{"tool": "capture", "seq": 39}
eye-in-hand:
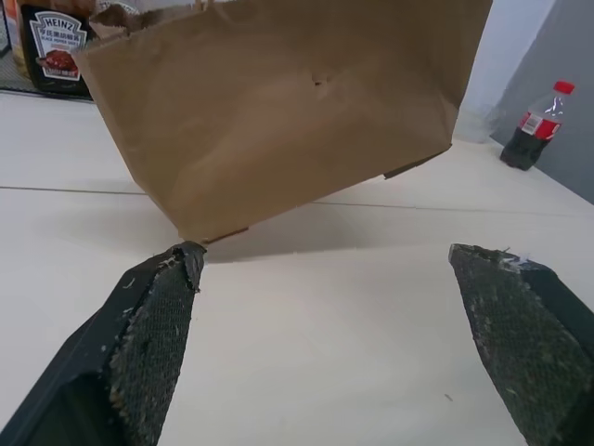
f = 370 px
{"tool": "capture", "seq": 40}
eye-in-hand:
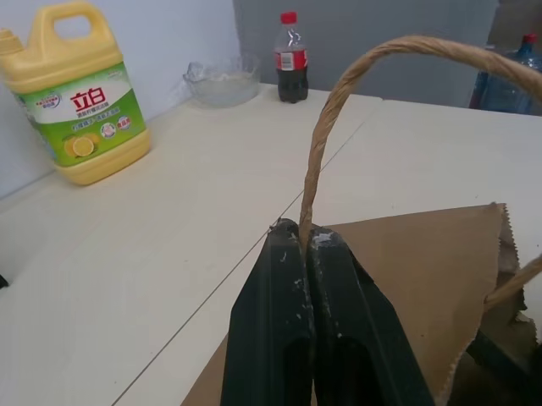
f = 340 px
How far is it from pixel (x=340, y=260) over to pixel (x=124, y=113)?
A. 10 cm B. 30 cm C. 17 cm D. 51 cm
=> D. 51 cm
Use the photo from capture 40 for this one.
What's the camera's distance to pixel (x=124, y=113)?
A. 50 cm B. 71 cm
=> A. 50 cm
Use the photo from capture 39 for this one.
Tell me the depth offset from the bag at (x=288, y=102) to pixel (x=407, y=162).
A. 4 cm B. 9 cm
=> A. 4 cm
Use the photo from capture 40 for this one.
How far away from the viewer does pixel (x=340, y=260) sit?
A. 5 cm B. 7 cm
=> B. 7 cm
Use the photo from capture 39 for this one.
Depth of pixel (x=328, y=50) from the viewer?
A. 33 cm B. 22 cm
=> B. 22 cm
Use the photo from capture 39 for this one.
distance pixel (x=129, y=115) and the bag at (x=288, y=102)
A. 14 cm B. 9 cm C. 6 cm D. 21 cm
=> B. 9 cm
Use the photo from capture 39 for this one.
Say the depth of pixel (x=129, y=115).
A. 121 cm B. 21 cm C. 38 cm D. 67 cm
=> B. 21 cm
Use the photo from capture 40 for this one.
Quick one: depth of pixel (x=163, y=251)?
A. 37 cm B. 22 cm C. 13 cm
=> A. 37 cm
